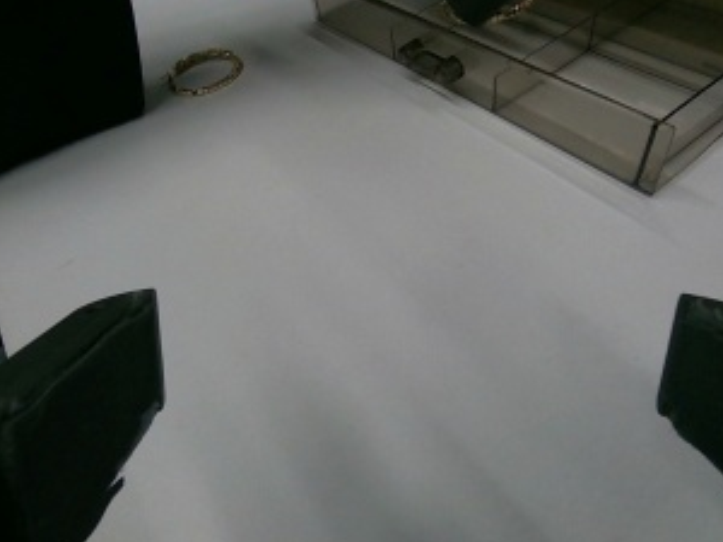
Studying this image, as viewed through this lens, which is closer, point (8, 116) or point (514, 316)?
point (514, 316)

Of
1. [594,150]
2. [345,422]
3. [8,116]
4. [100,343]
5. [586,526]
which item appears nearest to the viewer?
[100,343]

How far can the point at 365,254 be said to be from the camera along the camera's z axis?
7.78 inches

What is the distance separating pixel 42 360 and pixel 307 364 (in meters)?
0.112

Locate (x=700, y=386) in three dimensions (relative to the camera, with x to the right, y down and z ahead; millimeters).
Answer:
(47, 16, 73)

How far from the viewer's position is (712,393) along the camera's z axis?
72 mm

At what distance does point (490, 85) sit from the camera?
0.761 feet

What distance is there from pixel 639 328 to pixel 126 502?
16.3 centimetres

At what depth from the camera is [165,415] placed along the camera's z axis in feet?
0.551

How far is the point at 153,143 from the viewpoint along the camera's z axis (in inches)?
10.41

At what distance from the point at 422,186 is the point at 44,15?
0.192 metres

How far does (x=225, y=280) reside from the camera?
0.657 feet

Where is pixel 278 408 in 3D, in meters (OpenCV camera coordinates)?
(-0.026, 0.043, 0.164)

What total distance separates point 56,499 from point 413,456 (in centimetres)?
10.4

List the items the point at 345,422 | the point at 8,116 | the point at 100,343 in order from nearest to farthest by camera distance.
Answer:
the point at 100,343 < the point at 345,422 < the point at 8,116

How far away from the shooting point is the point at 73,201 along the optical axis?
0.244 metres

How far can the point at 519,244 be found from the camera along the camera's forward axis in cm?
19.0

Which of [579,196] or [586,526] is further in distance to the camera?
[579,196]

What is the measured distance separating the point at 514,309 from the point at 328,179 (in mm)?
99

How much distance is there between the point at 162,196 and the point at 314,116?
8.2cm

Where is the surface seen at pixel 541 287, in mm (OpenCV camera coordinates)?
(60, 6, 177)

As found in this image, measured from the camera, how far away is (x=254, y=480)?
5.94 inches
